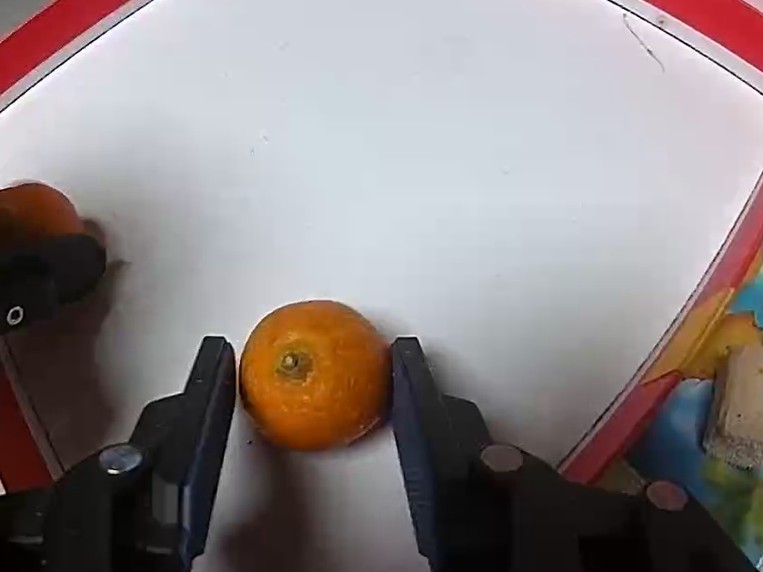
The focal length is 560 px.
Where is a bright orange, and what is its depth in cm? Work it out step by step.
Location: (315, 373)
Edges: (241, 376), (389, 376)
Size in the image = 389 − 241 = 148 px
Actual size ≈ 3.0 cm
Depth = focal length × actual size / size in the image = 560 × 3.0 / 148 = 11.4 cm
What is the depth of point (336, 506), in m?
0.113
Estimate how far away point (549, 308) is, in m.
0.129
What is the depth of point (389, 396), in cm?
11.0
